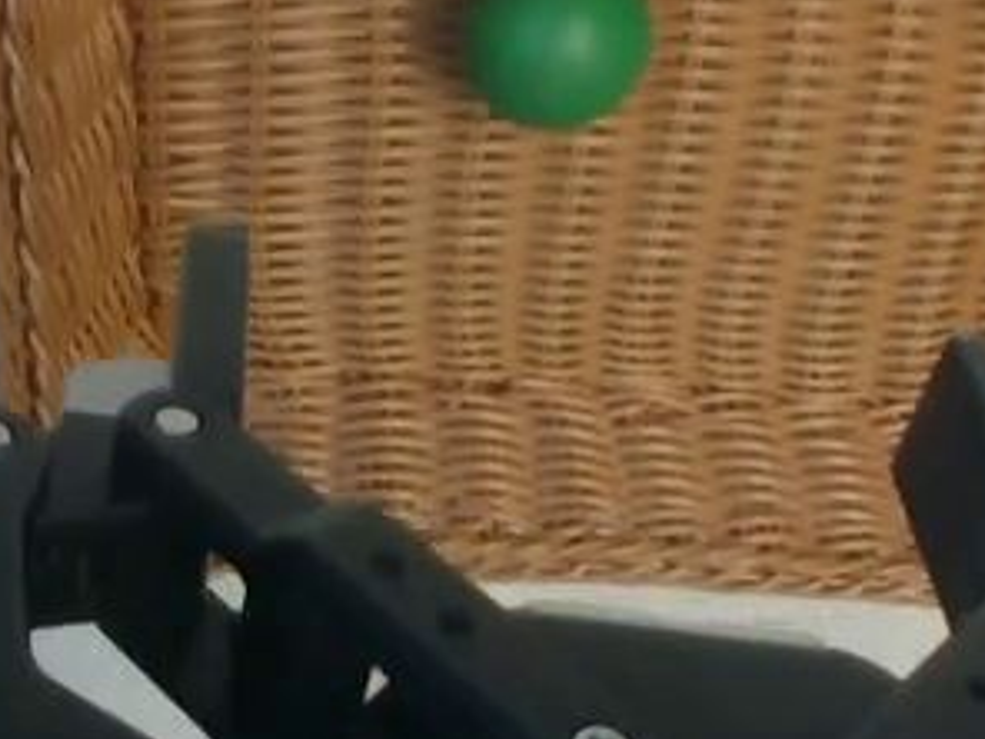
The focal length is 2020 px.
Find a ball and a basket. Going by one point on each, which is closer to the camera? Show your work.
Ball: at (564, 24), depth ≈ 44.8 cm
Basket: at (630, 347), depth ≈ 54.9 cm
Depths: 44.8 < 54.9
Closer to the camera: ball
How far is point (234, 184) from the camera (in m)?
0.511
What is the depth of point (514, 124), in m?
0.503
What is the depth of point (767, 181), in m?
0.515
